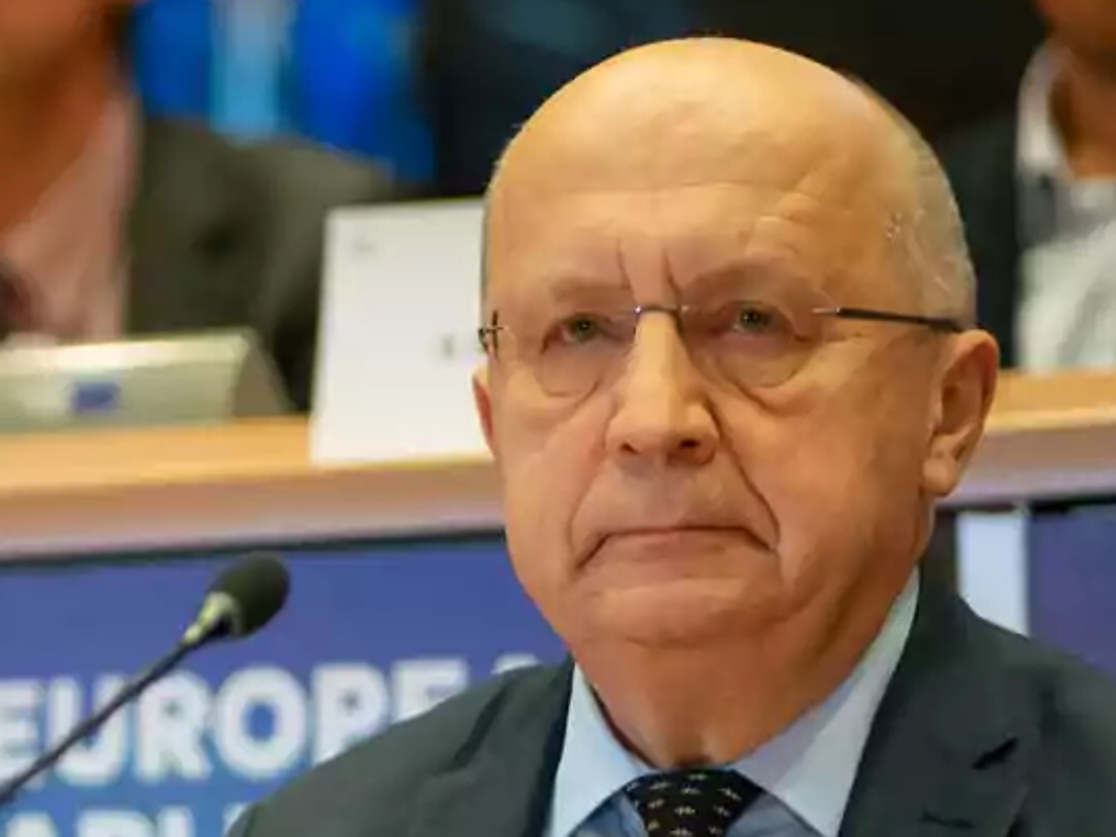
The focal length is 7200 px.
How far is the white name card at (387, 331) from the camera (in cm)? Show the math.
Edges: (397, 204), (397, 462)
Physical span ≈ 22.7 cm
Span in pixels = 462 - 204 = 258 px
Distance = focal length × physical span / span in pixels = 7200 × 22.7 / 258 = 633.5 cm
